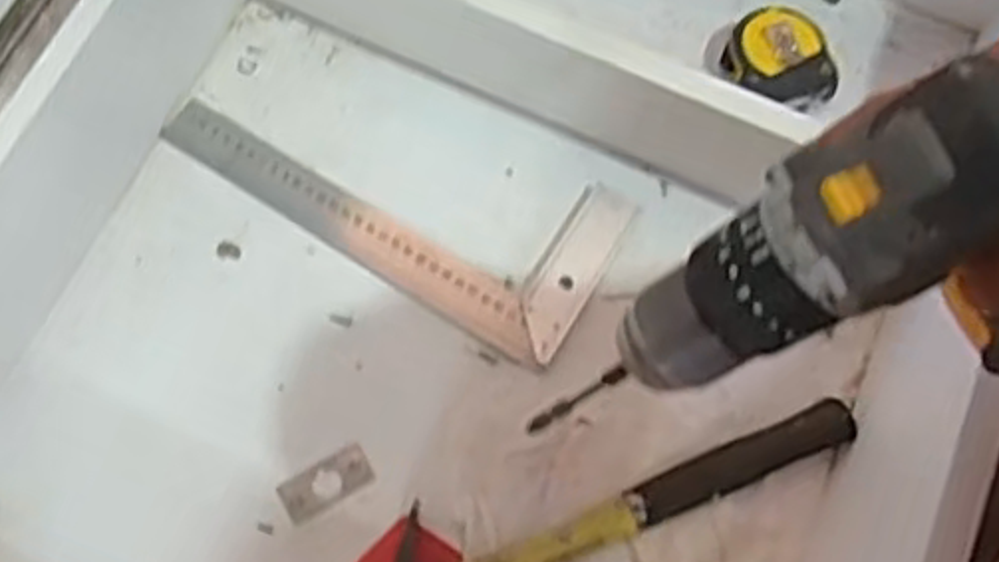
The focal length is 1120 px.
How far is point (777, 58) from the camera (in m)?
0.77
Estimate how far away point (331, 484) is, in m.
0.68
